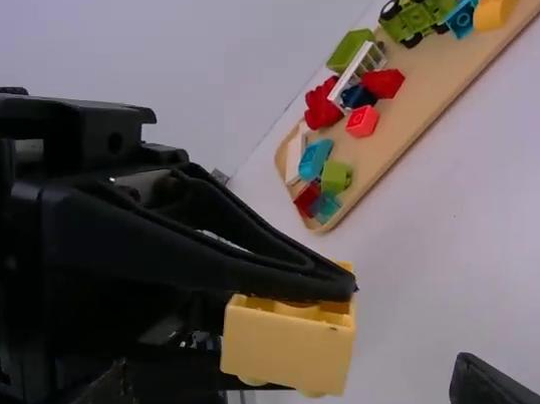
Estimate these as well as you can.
- How far does the camera sit from the lighter yellow block located at (278, 343)?
(1) 0.209 m
(2) 0.095 m
- 2
- Q: in the gripper frame, how should the end effector translate to align with the lighter yellow block located at (278, 343)?
- 0.003 m to the left, 0.007 m up
